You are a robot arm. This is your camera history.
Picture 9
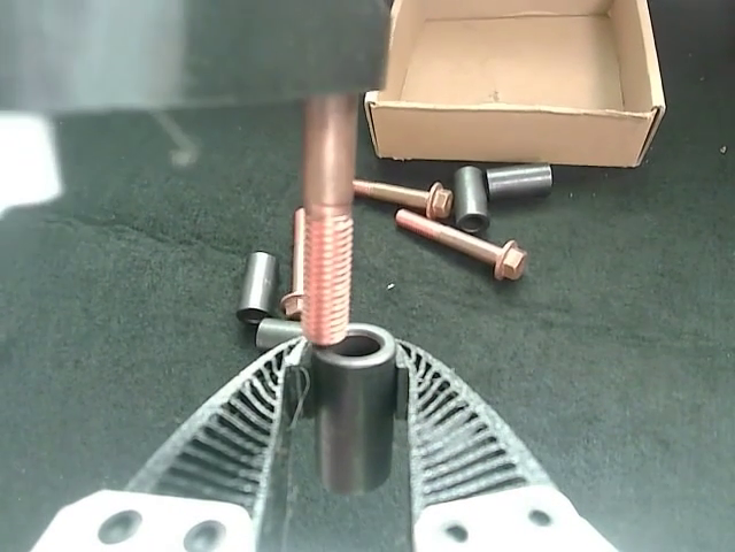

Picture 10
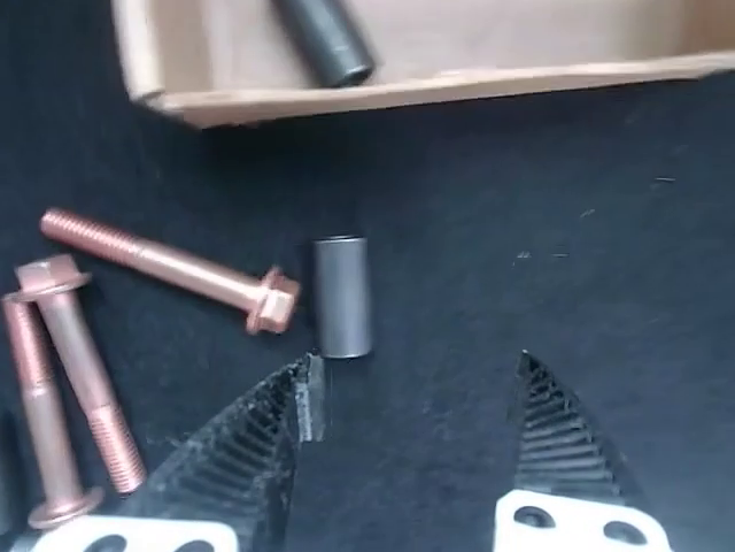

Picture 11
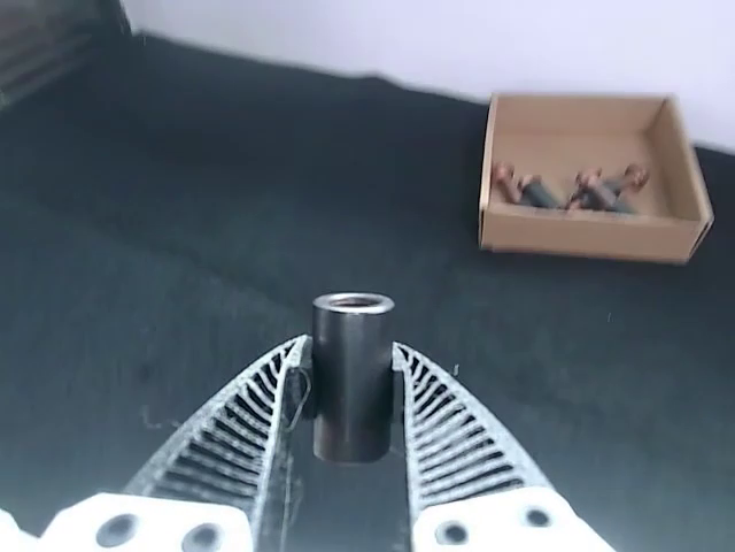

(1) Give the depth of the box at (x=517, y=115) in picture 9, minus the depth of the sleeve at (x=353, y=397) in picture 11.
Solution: 0.156 m
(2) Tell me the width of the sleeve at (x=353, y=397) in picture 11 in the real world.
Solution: About 0.019 m
